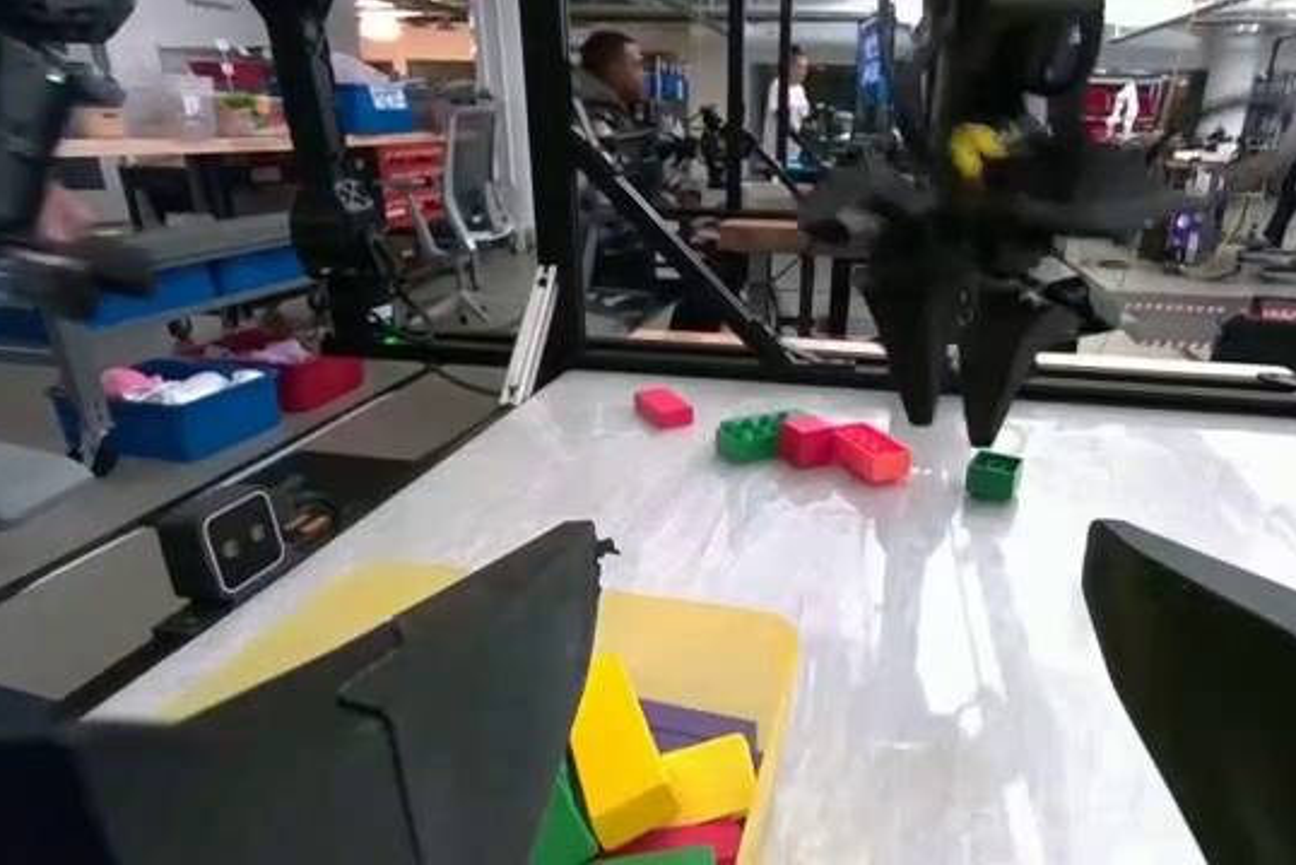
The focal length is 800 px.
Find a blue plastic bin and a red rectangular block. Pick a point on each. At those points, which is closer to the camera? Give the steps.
Blue plastic bin: pixel (184, 432), depth ≈ 243.0 cm
Red rectangular block: pixel (880, 459), depth ≈ 56.3 cm
Depths: 56.3 < 243.0
Closer: red rectangular block
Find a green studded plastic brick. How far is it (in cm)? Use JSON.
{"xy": [991, 468], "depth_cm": 54.9}
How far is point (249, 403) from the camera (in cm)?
262.6
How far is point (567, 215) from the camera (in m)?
0.777
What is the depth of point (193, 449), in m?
2.454
